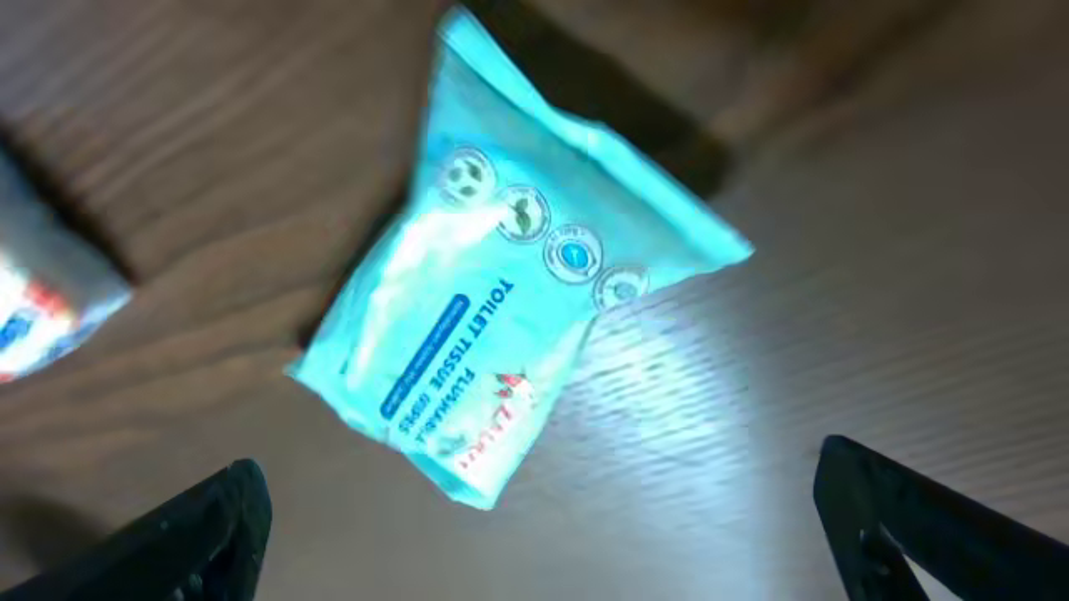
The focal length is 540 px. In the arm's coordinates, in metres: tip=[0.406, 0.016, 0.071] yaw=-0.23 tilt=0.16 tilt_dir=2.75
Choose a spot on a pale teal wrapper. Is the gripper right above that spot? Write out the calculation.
Pale teal wrapper: at (500, 326)
Going straight down, the gripper lands at: (563, 346)
Gap right in the picture ≈ -0.017 m
Gap up in the picture ≈ 0.005 m
Picture right, in the arm's axes = (cos(yaw), sin(yaw)) = (cos(-0.23), sin(-0.23)) = (0.974, -0.228)
Picture up, in the arm's axes = (-sin(yaw), cos(yaw)) = (0.228, 0.974)
Move = gap right · picture right + gap up · picture up = -0.017 · (0.974, -0.228) + 0.005 · (0.228, 0.974) = (-0.015, 0.009) m
Goal = tip + move = (0.406, 0.016) + (-0.015, 0.009) = (0.391, 0.025) m
Distance to move = √((-0.015)² + 0.009²) = 0.017 m
Lined up (within 0.02 m)? 0.017 < 0.02, so yes
